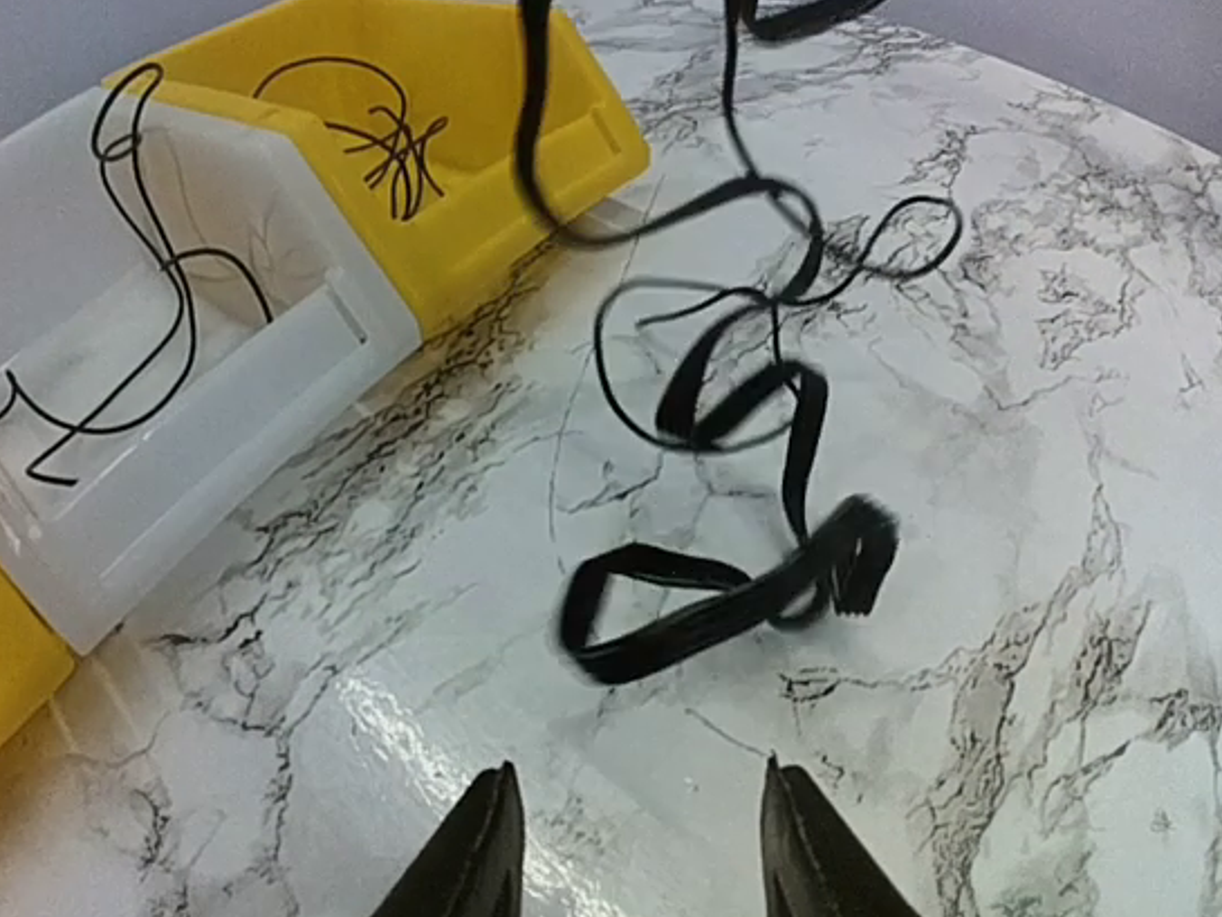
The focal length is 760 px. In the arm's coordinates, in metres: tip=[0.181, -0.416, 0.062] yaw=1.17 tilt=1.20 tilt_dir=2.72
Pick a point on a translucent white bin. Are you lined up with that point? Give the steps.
Translucent white bin: pixel (30, 281)
Going straight down, the gripper lands at: (630, 867)
Error right in the picture ≈ -0.231 m
Error up in the picture ≈ 0.165 m
Picture right, in the arm's axes = (cos(yaw), sin(yaw)) = (cos(1.17), sin(1.17)) = (0.390, 0.921)
Picture up, in the arm's axes = (-sin(yaw), cos(yaw)) = (-0.921, 0.390)
Move = error right × picture right + error up × picture up = -0.231 × (0.390, 0.921) + 0.165 × (-0.921, 0.390) = (-0.242, -0.148) m
New position = tip + move = (0.181, -0.416) + (-0.242, -0.148) = (-0.061, -0.564) m
Length of the move = √((-0.242)² + (-0.148)²) = 0.284 m
Lined up (within 0.02 m)? 0.284 ≥ 0.02, so no
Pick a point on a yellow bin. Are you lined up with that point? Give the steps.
Yellow bin: pixel (323, 68)
Going straight down, the gripper lands at: (630, 867)
Error right in the picture ≈ -0.144 m
Error up in the picture ≈ 0.301 m
Picture right, in the arm's axes = (cos(yaw), sin(yaw)) = (cos(1.17), sin(1.17)) = (0.390, 0.921)
Picture up, in the arm's axes = (-sin(yaw), cos(yaw)) = (-0.921, 0.390)
Move = error right × picture right + error up × picture up = -0.144 × (0.390, 0.921) + 0.301 × (-0.921, 0.390) = (-0.333, -0.015) m
New position = tip + move = (0.181, -0.416) + (-0.333, -0.015) = (-0.152, -0.431) m
Length of the move = √((-0.333)² + (-0.015)²) = 0.333 m
Lined up (within 0.02 m)? 0.333 ≥ 0.02, so no
